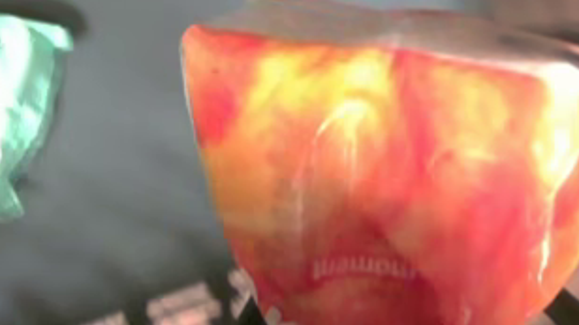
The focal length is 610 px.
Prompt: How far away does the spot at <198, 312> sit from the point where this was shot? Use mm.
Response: 266

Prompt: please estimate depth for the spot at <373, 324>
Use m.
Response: 0.070

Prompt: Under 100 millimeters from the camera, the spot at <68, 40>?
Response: no

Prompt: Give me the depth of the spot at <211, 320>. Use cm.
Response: 25.9

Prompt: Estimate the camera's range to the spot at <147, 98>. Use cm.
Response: 26.8

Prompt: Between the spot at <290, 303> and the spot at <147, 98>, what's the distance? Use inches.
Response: 8.2

